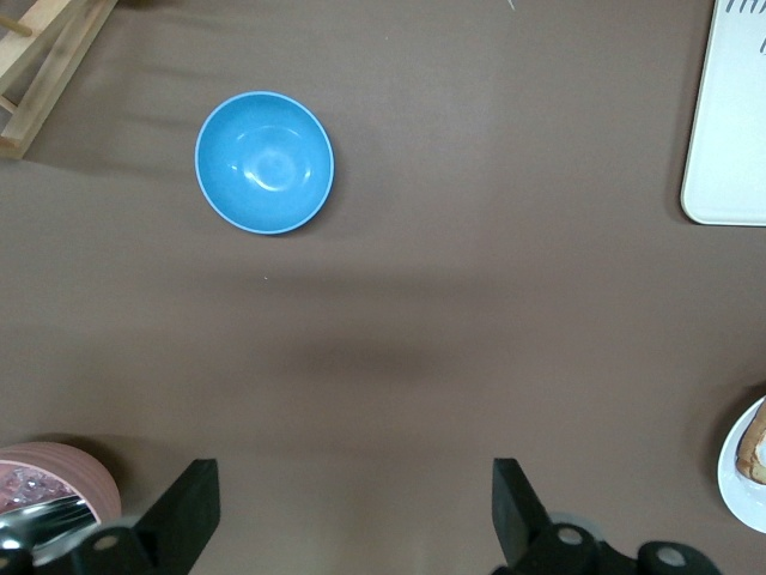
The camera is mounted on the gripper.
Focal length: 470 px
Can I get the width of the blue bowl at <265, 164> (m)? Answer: ~0.135 metres
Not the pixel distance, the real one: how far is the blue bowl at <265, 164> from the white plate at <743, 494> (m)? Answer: ~0.717 metres
